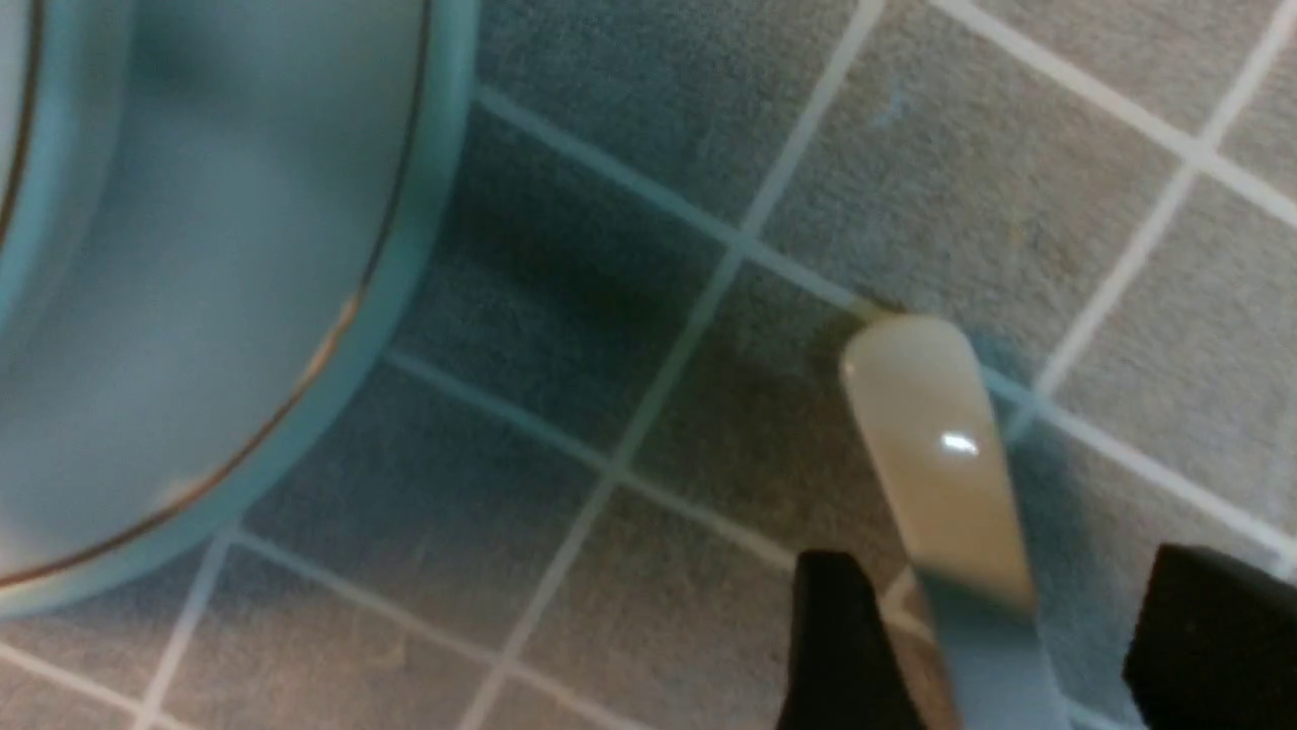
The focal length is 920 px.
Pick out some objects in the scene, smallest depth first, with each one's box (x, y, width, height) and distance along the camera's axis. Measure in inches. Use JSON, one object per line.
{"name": "light blue plate", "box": [0, 0, 477, 616], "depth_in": 4.5}
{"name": "beige plastic handle", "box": [843, 315, 194, 299], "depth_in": 5.1}

